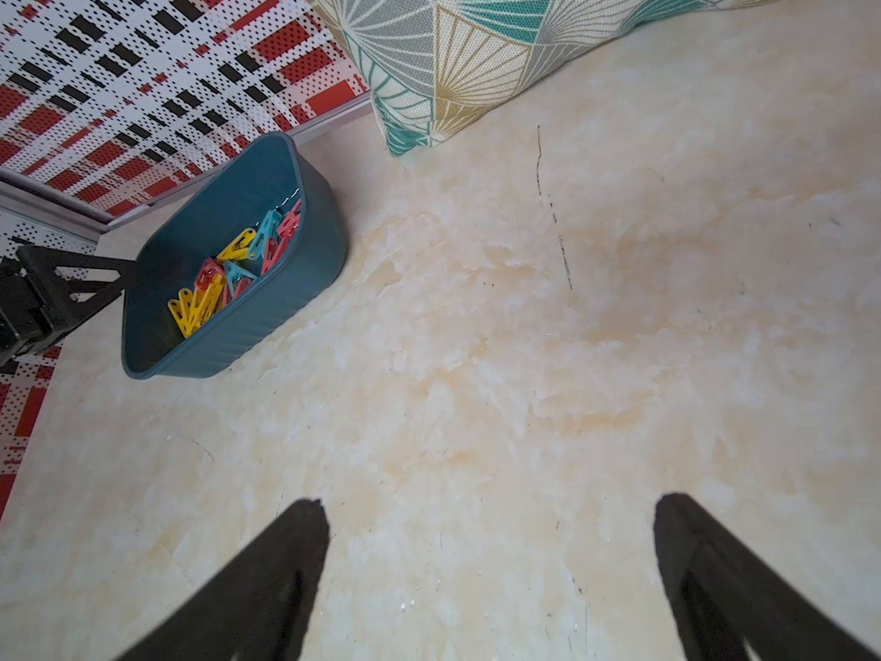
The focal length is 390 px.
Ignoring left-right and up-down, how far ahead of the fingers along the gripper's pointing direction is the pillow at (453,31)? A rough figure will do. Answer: The forward offset of the pillow at (453,31) from the gripper's fingertips along the approach axis is 23cm.
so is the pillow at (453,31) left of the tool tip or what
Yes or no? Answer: Yes.
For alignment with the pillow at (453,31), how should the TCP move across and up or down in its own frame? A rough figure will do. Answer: To center the pillow at (453,31) on the tool axis, the gripper moves 2cm to the left and 12cm up.
